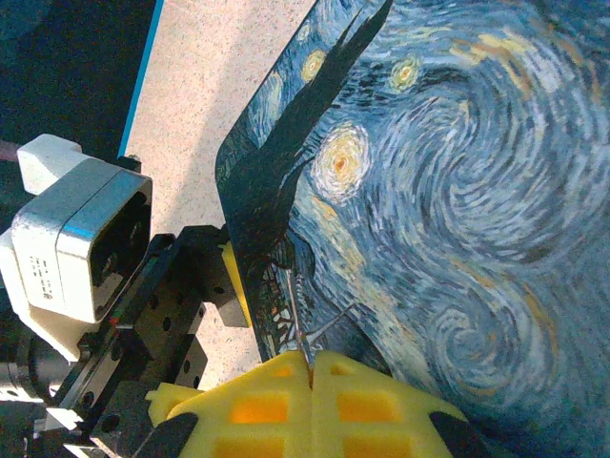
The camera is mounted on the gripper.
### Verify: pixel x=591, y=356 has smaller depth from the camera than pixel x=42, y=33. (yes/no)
Yes

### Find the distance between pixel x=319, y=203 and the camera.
0.114 m

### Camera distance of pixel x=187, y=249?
0.188 m

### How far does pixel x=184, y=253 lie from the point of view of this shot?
0.189 m

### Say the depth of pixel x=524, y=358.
0.067 m

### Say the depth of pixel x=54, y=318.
0.141 m

